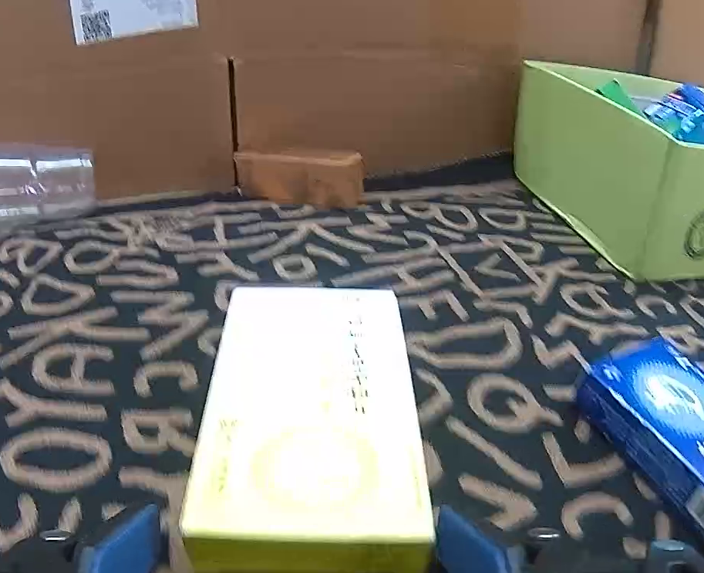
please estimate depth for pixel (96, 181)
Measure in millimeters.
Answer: about 368 mm
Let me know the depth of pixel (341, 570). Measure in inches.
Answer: about 5.2 in
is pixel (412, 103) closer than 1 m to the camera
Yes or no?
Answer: yes
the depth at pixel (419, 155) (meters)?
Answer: about 0.422 m
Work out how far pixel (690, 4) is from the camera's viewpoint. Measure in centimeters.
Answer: about 39.2 cm
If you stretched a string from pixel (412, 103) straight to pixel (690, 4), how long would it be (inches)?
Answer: about 11.0 in
